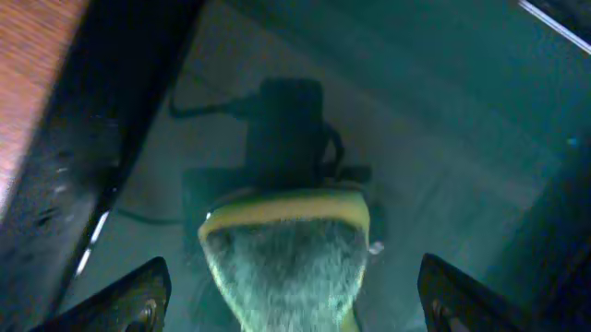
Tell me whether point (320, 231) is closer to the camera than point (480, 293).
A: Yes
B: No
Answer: B: No
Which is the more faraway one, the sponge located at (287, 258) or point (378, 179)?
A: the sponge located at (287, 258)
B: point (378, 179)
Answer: B: point (378, 179)
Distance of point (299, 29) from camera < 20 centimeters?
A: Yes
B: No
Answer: A: Yes
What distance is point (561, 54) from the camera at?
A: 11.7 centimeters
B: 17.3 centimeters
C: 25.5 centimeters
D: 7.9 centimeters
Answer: A: 11.7 centimeters
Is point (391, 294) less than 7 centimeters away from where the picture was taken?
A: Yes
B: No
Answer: B: No
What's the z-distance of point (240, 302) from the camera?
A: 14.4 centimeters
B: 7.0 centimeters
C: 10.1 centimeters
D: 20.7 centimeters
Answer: C: 10.1 centimeters
